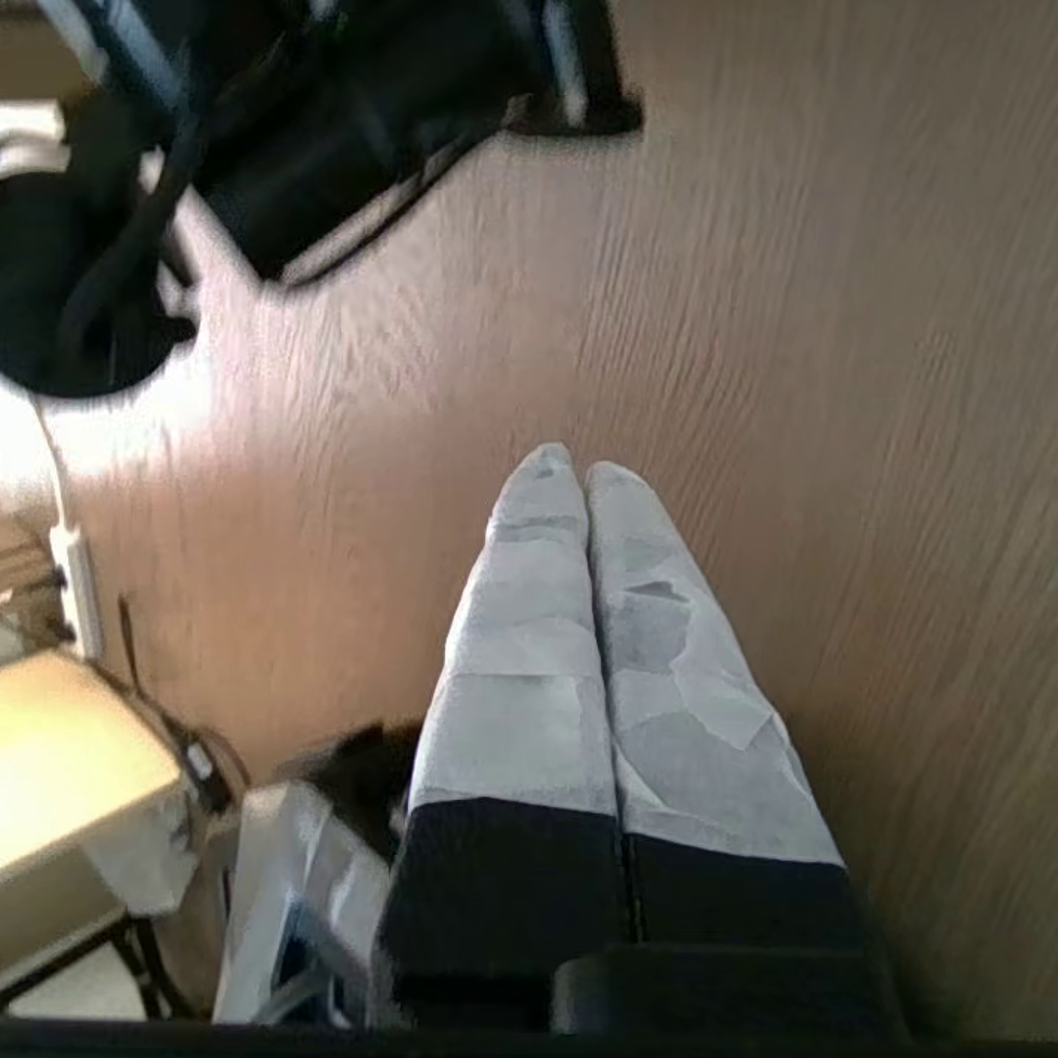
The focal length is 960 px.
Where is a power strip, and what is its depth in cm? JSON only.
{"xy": [64, 536], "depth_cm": 138.3}
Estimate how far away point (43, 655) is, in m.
1.459
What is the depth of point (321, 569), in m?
0.926
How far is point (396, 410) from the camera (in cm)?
76.5
